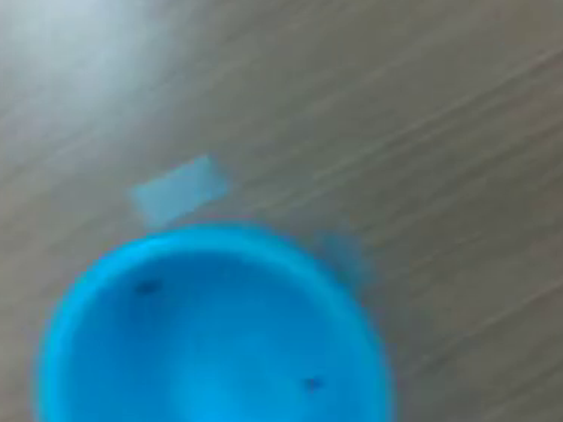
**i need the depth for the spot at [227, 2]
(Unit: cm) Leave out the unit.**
31.5

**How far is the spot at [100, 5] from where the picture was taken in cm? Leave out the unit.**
31.7

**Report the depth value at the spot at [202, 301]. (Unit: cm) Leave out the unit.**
32.5

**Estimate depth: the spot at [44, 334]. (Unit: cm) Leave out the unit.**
33.5

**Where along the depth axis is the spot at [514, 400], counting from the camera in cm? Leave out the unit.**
33.1

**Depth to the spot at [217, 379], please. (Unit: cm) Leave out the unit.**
32.7

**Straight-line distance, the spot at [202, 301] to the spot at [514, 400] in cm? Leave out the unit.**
11.7

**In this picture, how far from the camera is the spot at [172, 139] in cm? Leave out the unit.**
32.3

